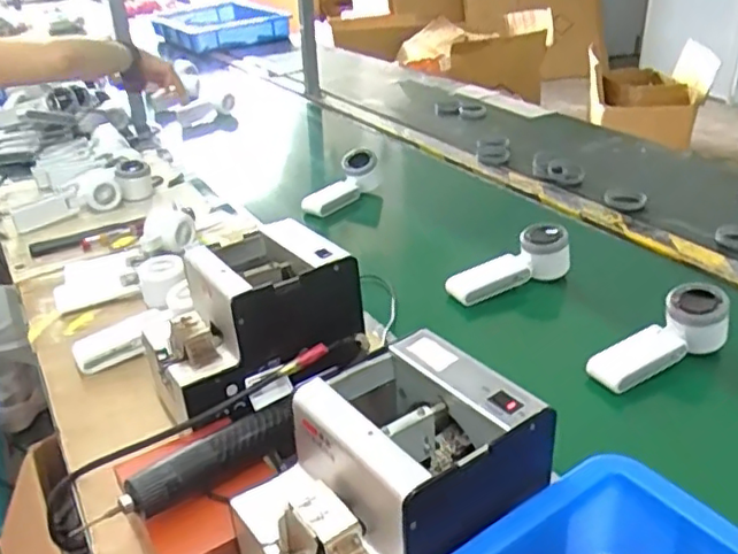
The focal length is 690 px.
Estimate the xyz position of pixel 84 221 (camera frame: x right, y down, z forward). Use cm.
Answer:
(-46.2, -9.1, 112.7)

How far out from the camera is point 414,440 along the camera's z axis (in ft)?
1.519

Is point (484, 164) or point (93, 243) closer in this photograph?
point (93, 243)

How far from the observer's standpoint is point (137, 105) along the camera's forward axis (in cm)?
159.2

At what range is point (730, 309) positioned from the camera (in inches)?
29.10

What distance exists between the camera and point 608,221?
3.358ft

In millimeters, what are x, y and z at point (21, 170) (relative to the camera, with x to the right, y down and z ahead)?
(-636, -195, 1271)

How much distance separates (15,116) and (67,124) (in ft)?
0.372

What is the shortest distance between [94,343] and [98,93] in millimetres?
1019

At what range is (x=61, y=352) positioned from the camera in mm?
773

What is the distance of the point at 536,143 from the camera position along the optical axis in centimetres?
136.9

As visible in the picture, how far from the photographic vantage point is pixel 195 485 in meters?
0.519

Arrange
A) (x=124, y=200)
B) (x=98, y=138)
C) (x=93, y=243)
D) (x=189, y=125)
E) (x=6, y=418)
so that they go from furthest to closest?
(x=6, y=418) → (x=189, y=125) → (x=98, y=138) → (x=124, y=200) → (x=93, y=243)

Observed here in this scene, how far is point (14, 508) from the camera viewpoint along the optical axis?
1.354 metres

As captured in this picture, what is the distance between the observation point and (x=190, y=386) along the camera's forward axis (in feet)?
1.941

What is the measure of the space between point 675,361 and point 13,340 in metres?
1.128

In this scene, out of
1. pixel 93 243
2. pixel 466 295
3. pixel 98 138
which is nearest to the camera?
pixel 466 295

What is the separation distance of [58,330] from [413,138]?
808 mm

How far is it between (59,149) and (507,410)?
114.5 centimetres

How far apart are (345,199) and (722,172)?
64.0 cm

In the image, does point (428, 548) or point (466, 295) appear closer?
point (428, 548)

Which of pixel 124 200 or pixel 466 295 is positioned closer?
pixel 466 295

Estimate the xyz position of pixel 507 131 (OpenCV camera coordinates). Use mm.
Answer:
(292, -306, 1462)
